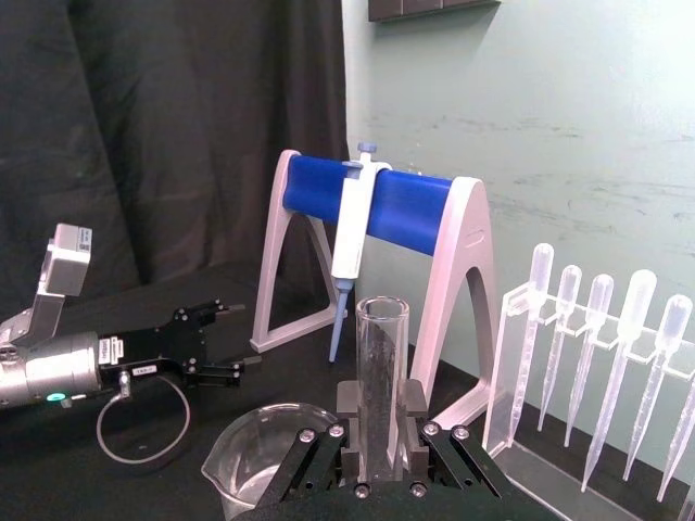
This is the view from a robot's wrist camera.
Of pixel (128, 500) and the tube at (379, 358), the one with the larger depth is pixel (128, 500).
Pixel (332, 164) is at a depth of 0.500 m.
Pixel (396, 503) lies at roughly 0.095 m from the camera.
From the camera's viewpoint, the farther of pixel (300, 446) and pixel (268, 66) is pixel (268, 66).
